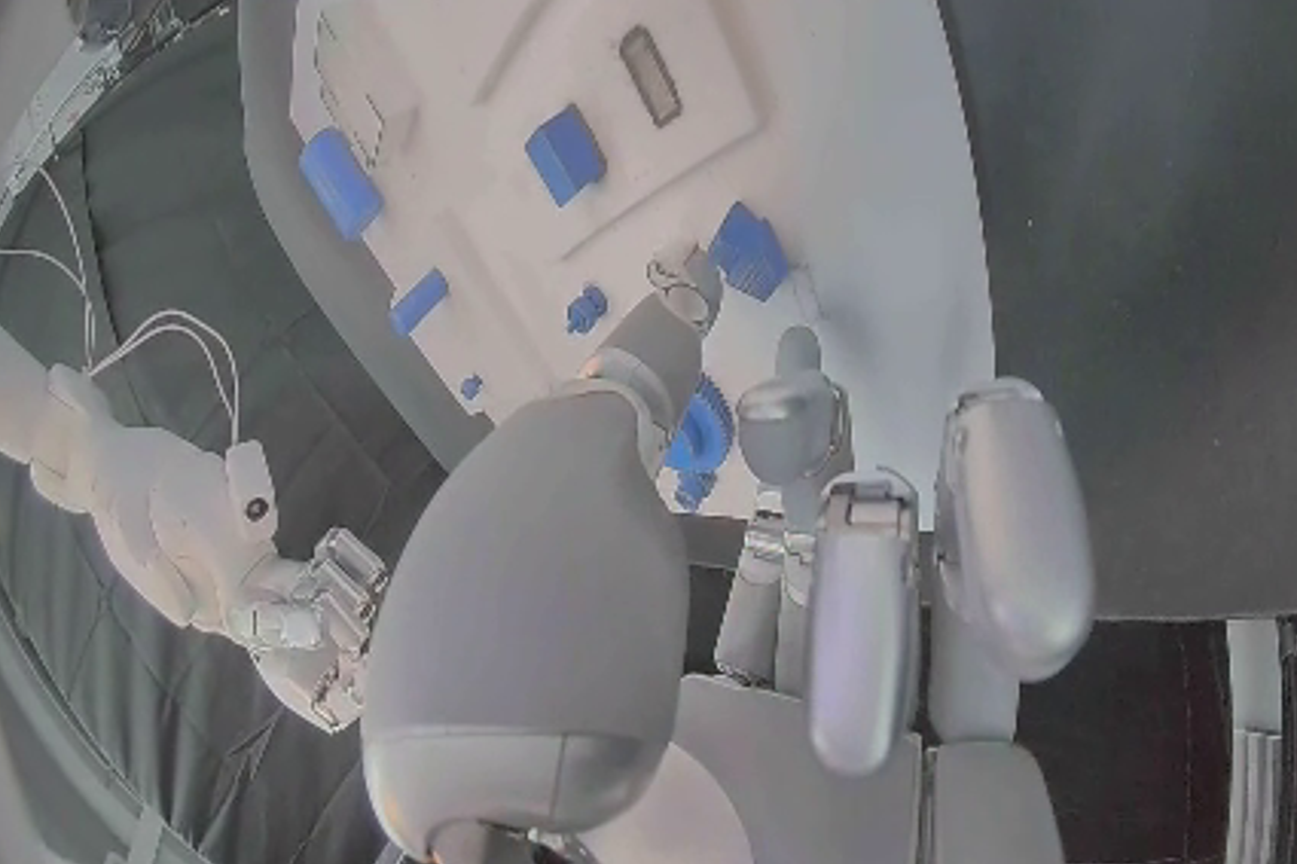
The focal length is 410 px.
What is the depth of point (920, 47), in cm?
7.7
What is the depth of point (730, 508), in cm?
25.7
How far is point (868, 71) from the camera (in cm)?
8.7
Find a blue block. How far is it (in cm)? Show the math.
Position in the image: (566, 154)
Edge pixels: (547, 122), (585, 188)
Span in the image = √((585 − 547)² + (188 − 122)²) = 76 px
Physical span ≈ 2.3 cm
Depth = focal length × physical span / span in the image = 410 × 2.3 / 76 = 12.4 cm
